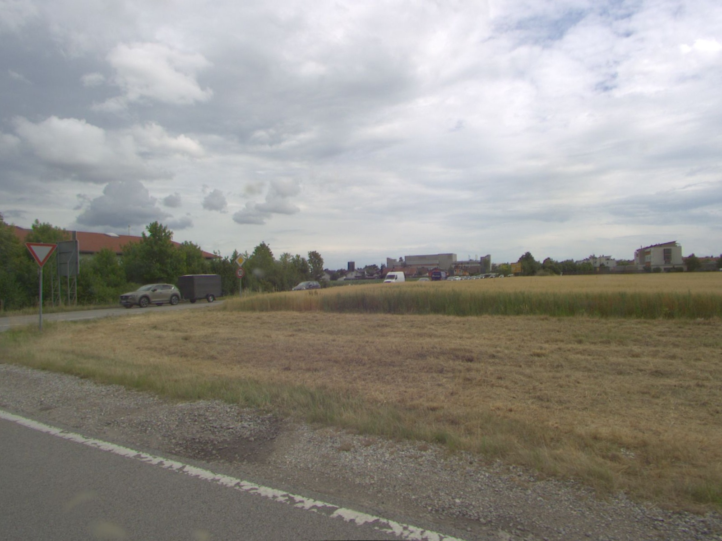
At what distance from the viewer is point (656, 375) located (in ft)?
23.9

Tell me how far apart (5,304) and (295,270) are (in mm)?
40156

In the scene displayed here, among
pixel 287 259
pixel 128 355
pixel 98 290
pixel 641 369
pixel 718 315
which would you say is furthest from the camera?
pixel 287 259

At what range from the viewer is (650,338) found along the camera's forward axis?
10910 millimetres

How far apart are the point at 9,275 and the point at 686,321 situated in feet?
138

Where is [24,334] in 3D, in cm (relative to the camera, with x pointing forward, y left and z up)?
(1280, 974, -179)

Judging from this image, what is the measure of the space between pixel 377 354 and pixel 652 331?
8332 mm

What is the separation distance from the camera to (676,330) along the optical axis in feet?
39.1

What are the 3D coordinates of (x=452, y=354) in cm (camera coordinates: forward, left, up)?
(919, -191, -169)

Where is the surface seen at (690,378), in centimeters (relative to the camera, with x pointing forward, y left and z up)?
(705, -526, -167)

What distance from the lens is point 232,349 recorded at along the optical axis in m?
10.5

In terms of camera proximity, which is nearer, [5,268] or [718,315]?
[718,315]

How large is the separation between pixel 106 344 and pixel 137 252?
130 feet

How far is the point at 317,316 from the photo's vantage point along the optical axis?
1803 cm

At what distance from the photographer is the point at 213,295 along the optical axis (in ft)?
123

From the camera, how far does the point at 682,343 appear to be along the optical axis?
10245 mm

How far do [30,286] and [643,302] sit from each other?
4113 cm

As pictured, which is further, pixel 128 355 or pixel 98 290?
pixel 98 290

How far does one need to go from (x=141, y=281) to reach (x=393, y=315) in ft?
130

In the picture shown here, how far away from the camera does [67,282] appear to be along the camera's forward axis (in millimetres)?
38408

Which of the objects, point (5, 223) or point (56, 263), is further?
point (56, 263)

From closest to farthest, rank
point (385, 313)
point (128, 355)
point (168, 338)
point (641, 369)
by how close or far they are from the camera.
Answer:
point (641, 369) → point (128, 355) → point (168, 338) → point (385, 313)

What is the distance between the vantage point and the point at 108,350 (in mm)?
9923
